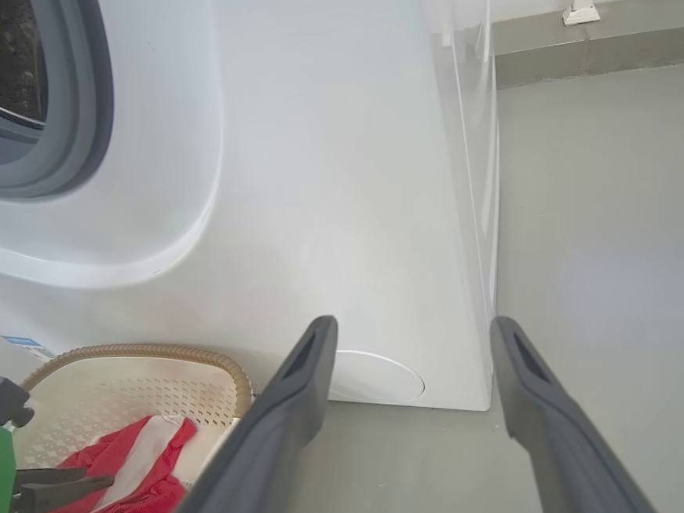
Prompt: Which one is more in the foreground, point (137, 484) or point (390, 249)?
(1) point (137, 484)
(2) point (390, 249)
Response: (2) point (390, 249)

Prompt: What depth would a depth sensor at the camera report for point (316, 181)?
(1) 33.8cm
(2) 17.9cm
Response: (2) 17.9cm

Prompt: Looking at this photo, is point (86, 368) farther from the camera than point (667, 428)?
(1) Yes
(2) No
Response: (1) Yes

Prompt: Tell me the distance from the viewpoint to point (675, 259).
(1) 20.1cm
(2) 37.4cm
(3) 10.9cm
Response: (2) 37.4cm

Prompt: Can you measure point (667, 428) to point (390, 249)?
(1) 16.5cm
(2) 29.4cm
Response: (2) 29.4cm

